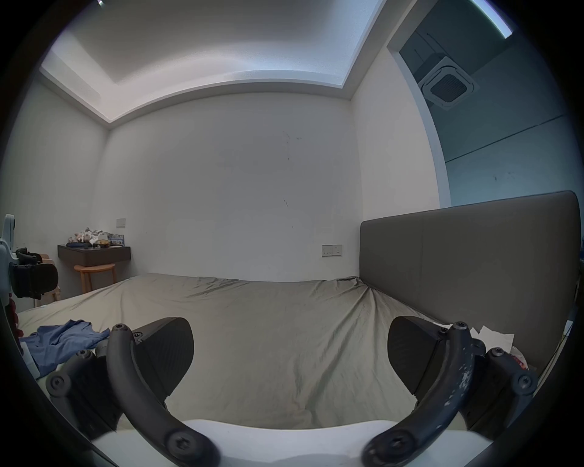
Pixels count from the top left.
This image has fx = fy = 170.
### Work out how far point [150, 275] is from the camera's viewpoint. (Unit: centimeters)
118.7

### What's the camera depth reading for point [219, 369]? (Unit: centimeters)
36.8

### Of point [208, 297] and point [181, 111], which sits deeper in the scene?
point [181, 111]

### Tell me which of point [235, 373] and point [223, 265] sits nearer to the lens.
point [235, 373]

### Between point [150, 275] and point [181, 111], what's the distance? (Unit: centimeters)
171.9

